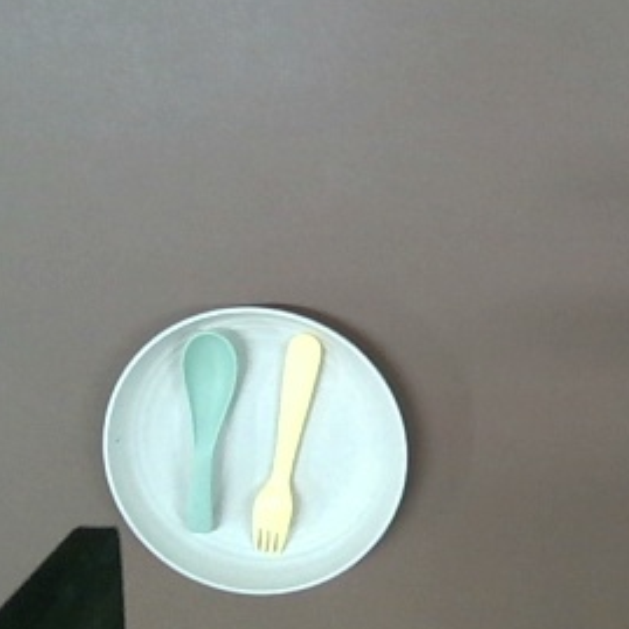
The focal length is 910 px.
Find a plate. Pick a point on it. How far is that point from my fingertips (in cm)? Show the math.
Where the fingertips would meet: pixel (392, 586), depth ≈ 16.4 cm
Plate: pixel (361, 464), depth ≈ 60.6 cm
Forward = object depth - fingertip depth = 60.6 - 16.4 = 44.2 cm
Right of the fingertips ≈ -4.8 cm
Down from the fingertips ≈ 8.5 cm
Total distance = √(forward² + right² + down²) = √(44.2² + (-4.8)² + 8.5²) = 45.3 cm
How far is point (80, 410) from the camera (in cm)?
60.3
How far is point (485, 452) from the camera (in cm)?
60.7
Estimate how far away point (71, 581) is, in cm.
13.1
